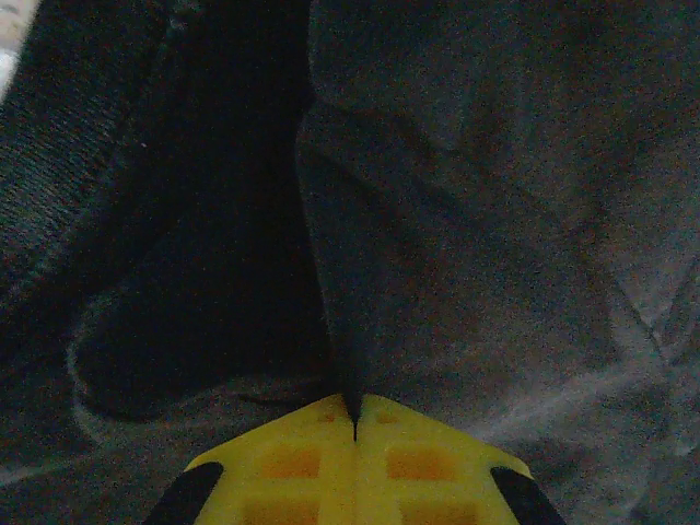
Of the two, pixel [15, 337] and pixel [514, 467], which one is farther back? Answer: pixel [15, 337]
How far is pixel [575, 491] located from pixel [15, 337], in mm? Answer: about 220 mm
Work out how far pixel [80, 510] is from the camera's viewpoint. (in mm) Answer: about 107 mm
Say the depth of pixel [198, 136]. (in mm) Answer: about 84 mm
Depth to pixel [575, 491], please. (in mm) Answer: about 192 mm
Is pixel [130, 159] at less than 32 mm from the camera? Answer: no
